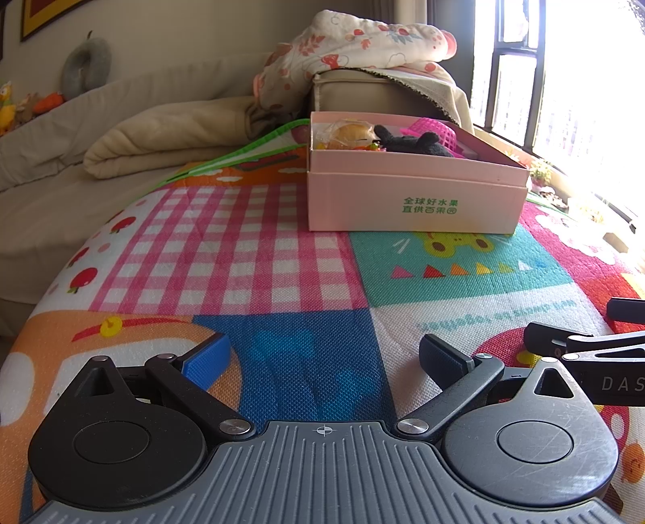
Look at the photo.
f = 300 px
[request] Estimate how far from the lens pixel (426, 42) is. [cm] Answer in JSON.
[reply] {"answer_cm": 41.4}
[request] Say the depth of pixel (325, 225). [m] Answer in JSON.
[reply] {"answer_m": 0.243}
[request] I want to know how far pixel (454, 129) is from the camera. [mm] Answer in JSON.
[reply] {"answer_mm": 342}
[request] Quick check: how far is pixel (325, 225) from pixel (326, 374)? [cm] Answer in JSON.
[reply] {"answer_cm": 13.2}
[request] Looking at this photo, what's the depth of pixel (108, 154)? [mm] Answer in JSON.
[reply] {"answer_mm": 551}
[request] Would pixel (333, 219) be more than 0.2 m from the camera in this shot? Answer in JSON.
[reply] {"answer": true}
